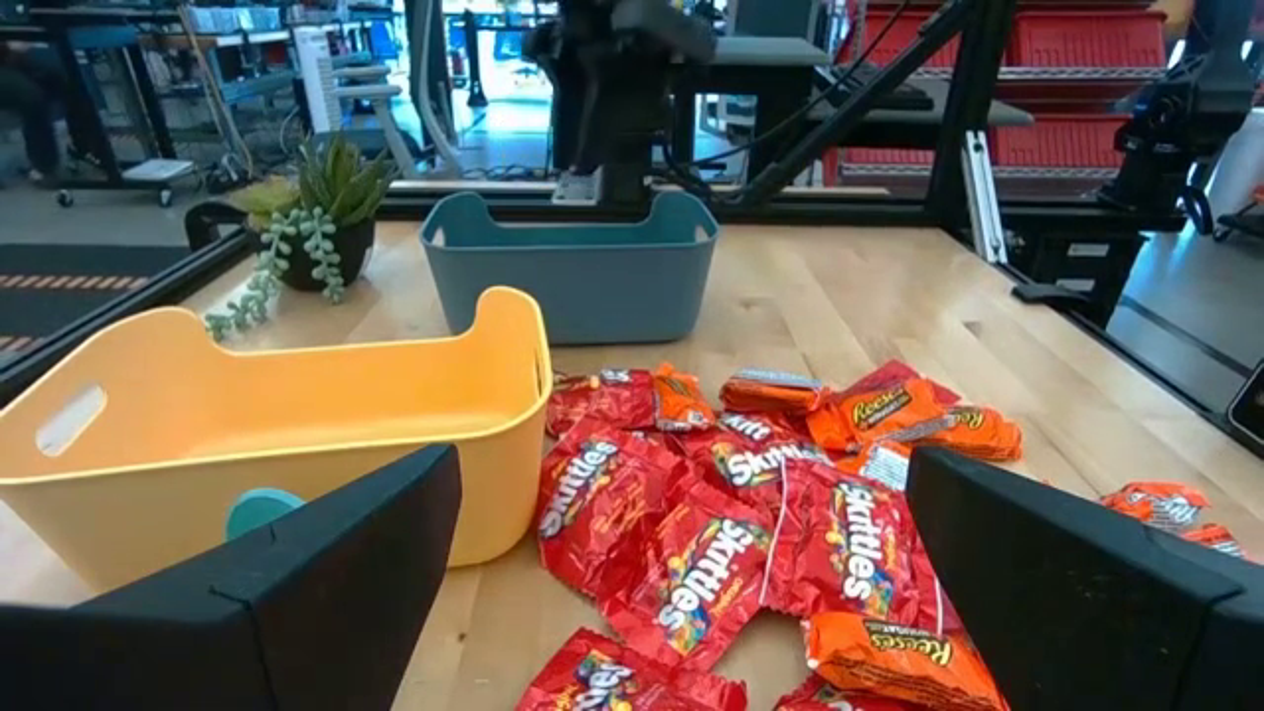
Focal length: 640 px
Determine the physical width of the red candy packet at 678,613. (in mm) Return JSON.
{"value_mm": 56}

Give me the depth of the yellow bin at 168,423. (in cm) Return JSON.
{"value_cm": 32.1}

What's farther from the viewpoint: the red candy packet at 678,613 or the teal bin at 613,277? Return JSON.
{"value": "teal bin"}

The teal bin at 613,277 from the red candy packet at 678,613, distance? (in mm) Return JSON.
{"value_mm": 235}

